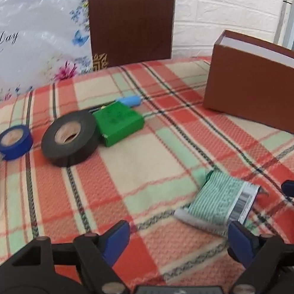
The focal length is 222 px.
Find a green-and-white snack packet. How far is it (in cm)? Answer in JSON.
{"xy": [219, 203], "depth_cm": 18.6}
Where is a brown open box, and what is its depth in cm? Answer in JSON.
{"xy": [286, 92], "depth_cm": 27.8}
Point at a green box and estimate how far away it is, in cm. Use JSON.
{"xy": [120, 124], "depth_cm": 26.6}
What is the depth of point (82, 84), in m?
0.37
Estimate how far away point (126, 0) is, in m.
0.36
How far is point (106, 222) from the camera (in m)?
0.19
